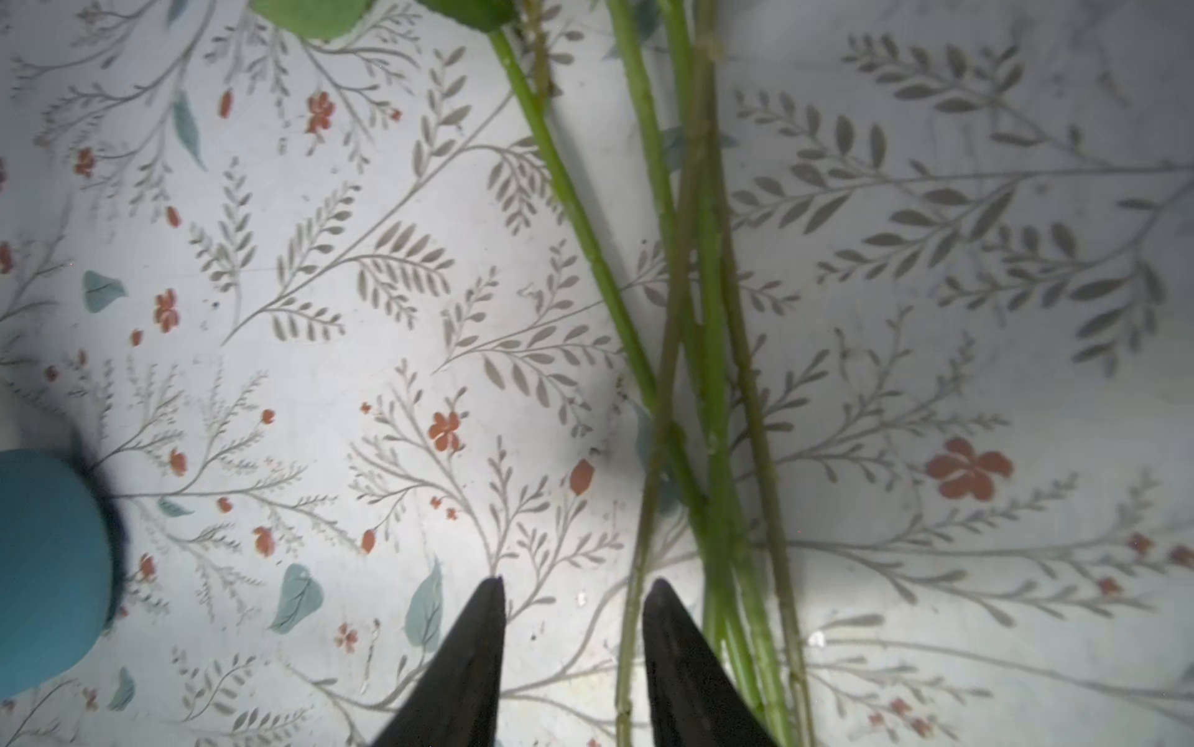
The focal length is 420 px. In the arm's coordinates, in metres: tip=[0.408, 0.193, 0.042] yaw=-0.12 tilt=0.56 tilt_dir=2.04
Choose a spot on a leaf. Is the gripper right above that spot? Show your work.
Leaf: at (300, 597)
Spot straight below the gripper: (603, 547)
Gap right in the image ≈ -0.121 m
Gap up in the image ≈ -0.035 m
Image right, in the arm's axes = (cos(yaw), sin(yaw)) = (cos(-0.12), sin(-0.12)) = (0.993, -0.120)
Image up, in the arm's axes = (-sin(yaw), cos(yaw)) = (0.120, 0.993)
Move = gap right × image right + gap up × image up = -0.121 × (0.993, -0.120) + (-0.035) × (0.120, 0.993) = (-0.124, -0.020) m
New position = tip + move = (0.408, 0.193) + (-0.124, -0.020) = (0.284, 0.173) m
Length of the move = √((-0.124)² + (-0.020)²) = 0.126 m
Lined up (within 0.02 m)? 0.126 ≥ 0.02, so no
